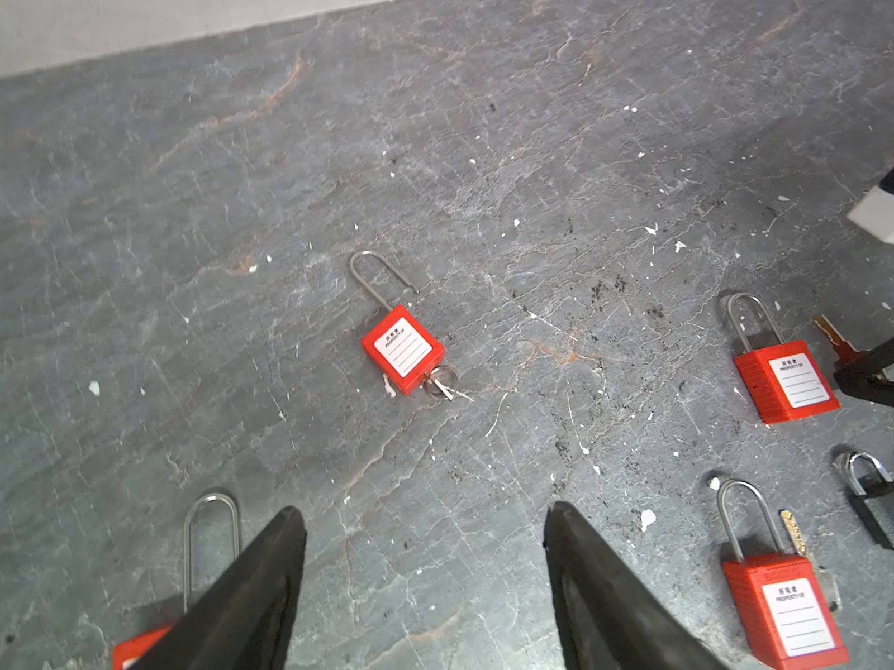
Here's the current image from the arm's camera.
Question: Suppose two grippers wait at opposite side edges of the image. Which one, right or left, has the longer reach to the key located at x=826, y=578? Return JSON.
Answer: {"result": "left"}

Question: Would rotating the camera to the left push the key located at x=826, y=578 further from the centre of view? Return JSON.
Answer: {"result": "yes"}

